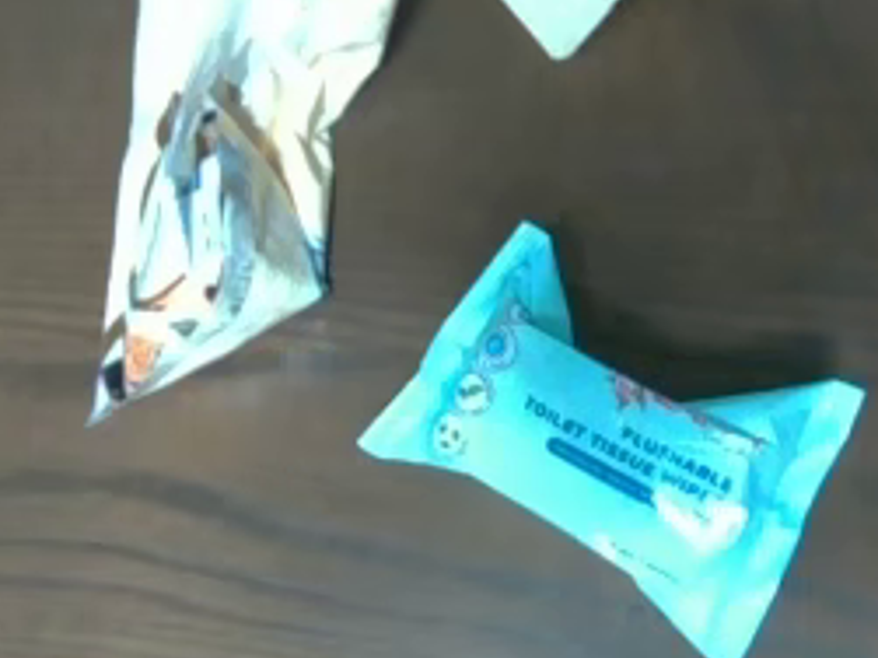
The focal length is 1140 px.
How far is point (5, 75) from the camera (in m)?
0.457
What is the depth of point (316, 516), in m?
0.384
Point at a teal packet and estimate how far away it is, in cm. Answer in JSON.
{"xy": [673, 481], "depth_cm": 30.9}
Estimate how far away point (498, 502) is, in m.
0.367
